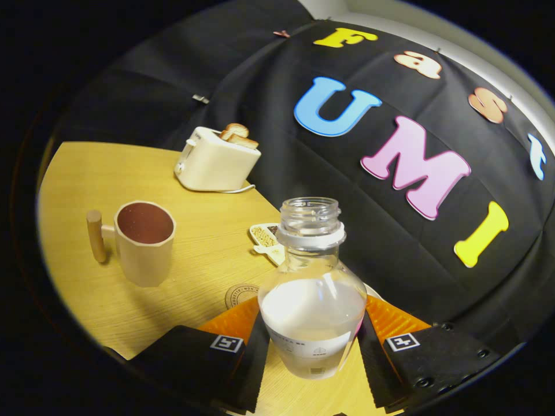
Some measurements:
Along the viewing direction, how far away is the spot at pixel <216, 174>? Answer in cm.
49.2 cm

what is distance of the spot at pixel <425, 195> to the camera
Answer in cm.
50.0 cm

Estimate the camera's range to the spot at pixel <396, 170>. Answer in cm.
54.3 cm

